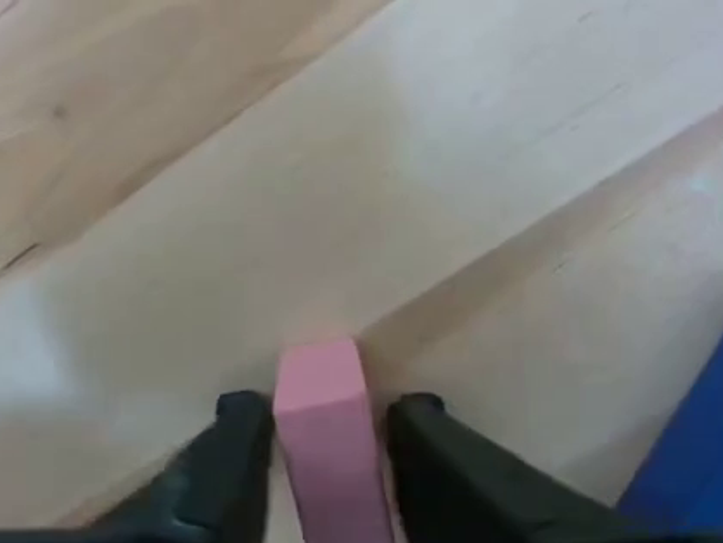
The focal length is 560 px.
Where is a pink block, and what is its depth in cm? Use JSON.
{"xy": [322, 407], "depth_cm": 8.3}
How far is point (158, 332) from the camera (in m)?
0.103
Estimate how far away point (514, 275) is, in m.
0.097
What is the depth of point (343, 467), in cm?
8.6
